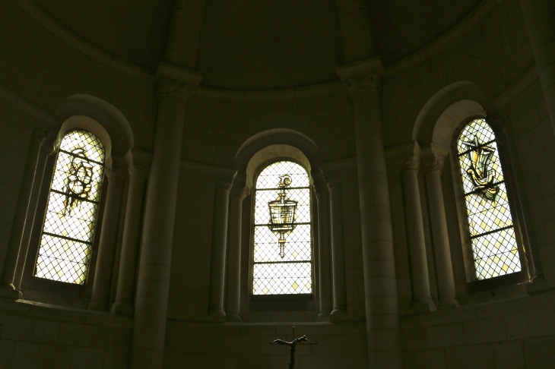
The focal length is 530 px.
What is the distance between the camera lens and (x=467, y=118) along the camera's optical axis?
10750 millimetres

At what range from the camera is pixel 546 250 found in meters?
7.92

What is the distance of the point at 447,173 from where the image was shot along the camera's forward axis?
10.7 m

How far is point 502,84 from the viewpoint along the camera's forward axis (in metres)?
9.22

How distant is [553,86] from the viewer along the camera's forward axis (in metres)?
7.44

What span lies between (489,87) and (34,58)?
27.7 feet

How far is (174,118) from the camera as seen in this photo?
11.4 meters

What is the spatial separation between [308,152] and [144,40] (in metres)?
4.57

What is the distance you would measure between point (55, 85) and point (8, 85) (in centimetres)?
102

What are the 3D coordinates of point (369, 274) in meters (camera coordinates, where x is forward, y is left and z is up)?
(9.73, -1.68, -1.65)

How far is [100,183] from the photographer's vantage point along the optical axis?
11.3 meters

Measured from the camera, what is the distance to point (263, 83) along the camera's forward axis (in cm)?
1268

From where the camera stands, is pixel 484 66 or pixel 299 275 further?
pixel 299 275

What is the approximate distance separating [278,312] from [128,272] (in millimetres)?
3119

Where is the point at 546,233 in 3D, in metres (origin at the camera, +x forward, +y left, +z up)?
(7.98, -4.04, -0.74)

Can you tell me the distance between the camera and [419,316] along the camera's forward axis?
9.38 meters

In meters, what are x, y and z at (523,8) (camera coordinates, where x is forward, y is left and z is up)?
(8.35, -3.87, 2.77)

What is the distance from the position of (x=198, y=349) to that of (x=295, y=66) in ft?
22.3

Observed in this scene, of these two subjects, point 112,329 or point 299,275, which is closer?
point 112,329

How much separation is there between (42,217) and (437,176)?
303 inches
